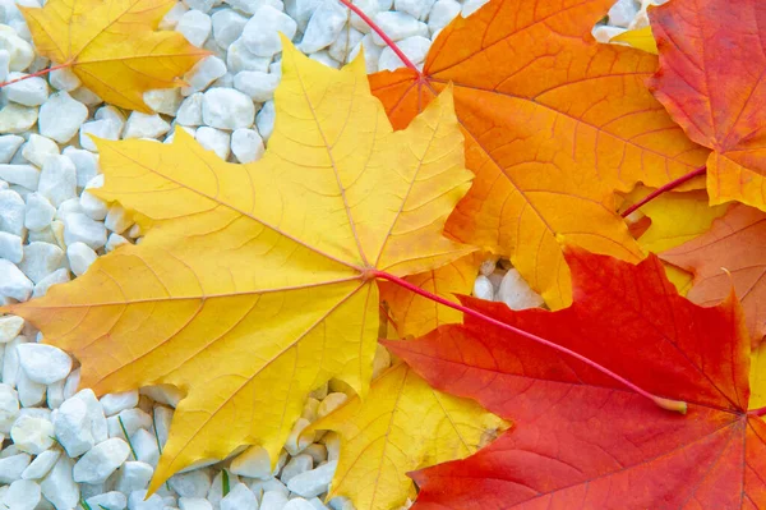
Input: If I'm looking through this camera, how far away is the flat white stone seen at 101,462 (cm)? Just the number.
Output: 35.0
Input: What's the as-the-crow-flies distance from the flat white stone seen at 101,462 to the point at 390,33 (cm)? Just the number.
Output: 16.8
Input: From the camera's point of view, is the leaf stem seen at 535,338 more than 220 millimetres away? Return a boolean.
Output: true
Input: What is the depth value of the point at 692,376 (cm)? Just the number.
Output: 33.5
